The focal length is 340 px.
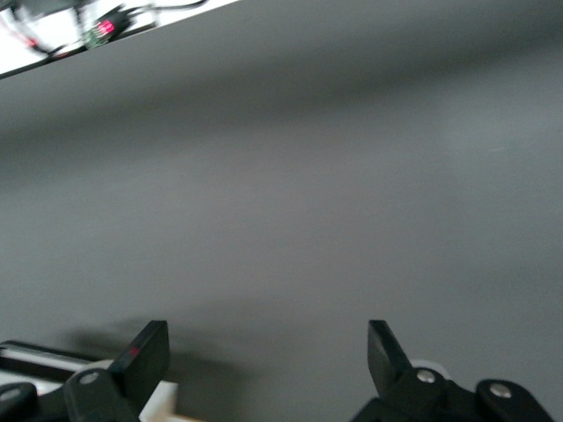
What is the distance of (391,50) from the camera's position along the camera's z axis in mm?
499

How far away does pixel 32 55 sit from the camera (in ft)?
1.910

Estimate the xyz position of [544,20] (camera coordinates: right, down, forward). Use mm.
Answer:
(361, -266, 469)

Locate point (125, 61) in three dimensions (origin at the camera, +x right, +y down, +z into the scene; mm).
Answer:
(-262, -250, 558)

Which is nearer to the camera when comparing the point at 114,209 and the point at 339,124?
the point at 339,124

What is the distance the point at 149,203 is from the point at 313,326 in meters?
0.338

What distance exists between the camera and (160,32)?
546 mm

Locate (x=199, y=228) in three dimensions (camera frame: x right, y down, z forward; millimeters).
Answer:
(-139, 26, 560)

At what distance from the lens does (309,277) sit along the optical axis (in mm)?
541

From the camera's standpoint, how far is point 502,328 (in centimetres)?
50.6

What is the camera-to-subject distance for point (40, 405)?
100 millimetres

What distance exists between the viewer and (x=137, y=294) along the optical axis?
0.585 meters

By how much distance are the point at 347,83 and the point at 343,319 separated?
0.366 metres

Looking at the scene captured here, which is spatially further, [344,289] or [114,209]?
[114,209]

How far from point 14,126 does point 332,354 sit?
675 mm

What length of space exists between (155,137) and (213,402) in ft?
1.507

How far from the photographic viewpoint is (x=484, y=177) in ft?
1.619

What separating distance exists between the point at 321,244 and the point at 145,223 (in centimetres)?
29.7

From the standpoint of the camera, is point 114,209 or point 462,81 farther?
point 114,209

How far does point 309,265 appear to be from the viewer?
0.540 m

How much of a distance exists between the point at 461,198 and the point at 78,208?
626 mm
